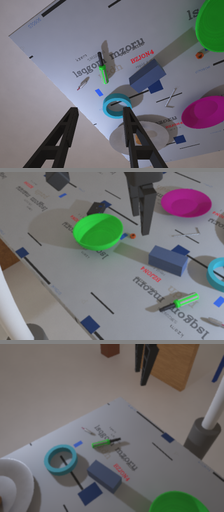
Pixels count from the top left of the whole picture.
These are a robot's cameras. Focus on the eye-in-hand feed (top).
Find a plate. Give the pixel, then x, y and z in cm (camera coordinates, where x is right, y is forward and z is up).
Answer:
(207,112), at (34.5, 50.9, -10.2)

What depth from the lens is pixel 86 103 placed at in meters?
0.496

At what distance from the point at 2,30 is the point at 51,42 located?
1.281 meters

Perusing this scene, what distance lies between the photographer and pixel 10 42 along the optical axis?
1318 mm

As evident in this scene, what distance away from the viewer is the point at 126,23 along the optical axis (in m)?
0.339

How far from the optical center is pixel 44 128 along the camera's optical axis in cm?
207.5

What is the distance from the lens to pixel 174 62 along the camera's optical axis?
1.310 ft

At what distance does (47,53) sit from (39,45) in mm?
29

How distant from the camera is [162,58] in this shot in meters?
0.394

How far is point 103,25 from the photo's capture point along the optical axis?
34.2 cm

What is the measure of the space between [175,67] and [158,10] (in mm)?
168

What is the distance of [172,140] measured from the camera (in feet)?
2.038

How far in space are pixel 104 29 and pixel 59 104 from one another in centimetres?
164.2

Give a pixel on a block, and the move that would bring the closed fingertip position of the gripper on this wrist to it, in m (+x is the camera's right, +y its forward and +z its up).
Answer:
[146, 76], offset (0.107, 0.237, 0.049)

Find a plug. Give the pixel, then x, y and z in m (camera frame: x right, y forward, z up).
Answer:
(82, 85), at (-0.092, 0.436, -0.004)

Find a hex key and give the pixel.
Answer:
(169,99)

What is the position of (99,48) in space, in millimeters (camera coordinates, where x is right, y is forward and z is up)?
(-35, 377, 96)

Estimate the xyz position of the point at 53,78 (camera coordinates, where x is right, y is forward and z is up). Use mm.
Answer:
(-184, 435, 17)

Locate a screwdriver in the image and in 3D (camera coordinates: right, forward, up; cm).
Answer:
(102, 69), at (-2.6, 39.2, 4.0)

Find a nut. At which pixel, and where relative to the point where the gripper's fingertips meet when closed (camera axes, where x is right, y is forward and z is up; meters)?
(200,56), offset (0.254, 0.241, 0.103)
